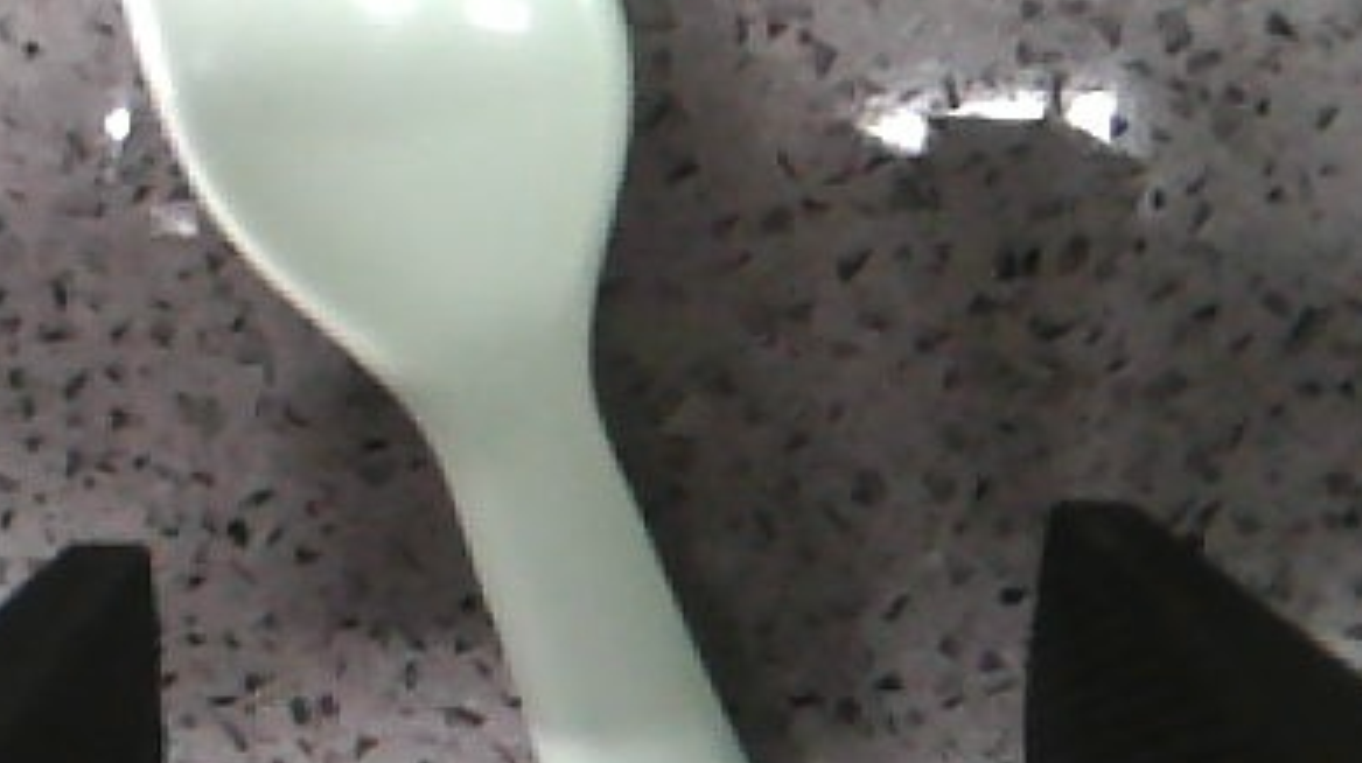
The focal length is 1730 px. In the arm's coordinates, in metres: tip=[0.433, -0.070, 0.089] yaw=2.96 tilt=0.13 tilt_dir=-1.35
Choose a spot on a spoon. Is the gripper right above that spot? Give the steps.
Spoon: pixel (365, 33)
Where the gripper would land: (593, 531)
Offset right in the picture: about -0.017 m
Offset up in the picture: about 0.040 m
Picture right, in the arm's axes = (cos(yaw), sin(yaw)) = (cos(2.96), sin(2.96)) = (-0.984, 0.181)
Picture up, in the arm's axes = (-sin(yaw), cos(yaw)) = (-0.181, -0.984)
Move = offset right * picture right + offset up * picture up = -0.017 * (-0.984, 0.181) + 0.040 * (-0.181, -0.984) = (0.009, -0.042) m
New position = tip + move = (0.433, -0.070) + (0.009, -0.042) = (0.442, -0.112) m
Distance to move = sqrt(0.009^2 + (-0.042)^2) = 0.043 m
Lined up (within 0.02 m)? 0.043 >= 0.02, so no
